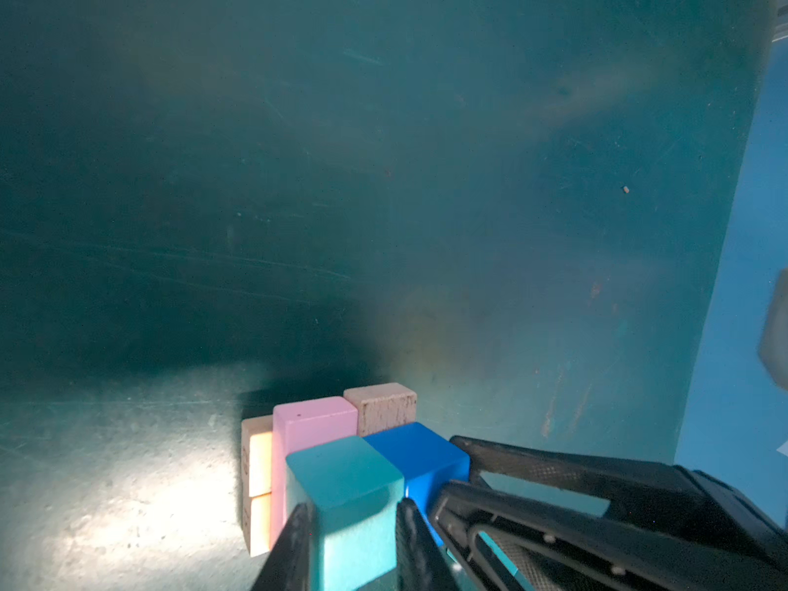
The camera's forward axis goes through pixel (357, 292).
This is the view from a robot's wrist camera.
### State the position of the pink bar relative to the fingertips of the gripper as x, y, z values in inches, with the camera axes being x right, y down, z forward.
(-0.6, -0.7, 0.9)

